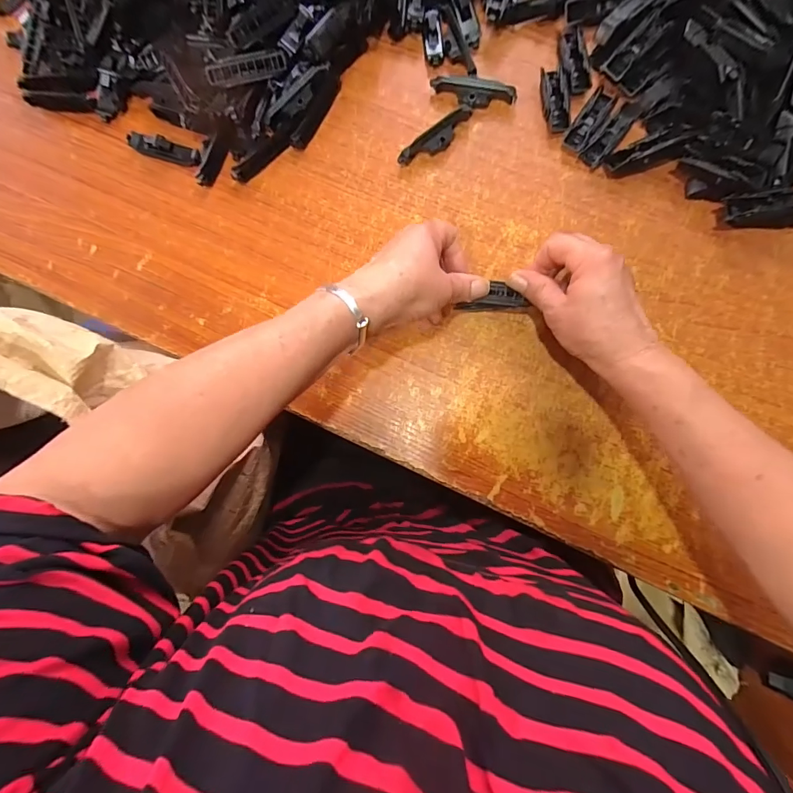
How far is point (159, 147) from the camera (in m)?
0.417
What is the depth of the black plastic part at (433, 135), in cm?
39.8
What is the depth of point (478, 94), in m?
0.388
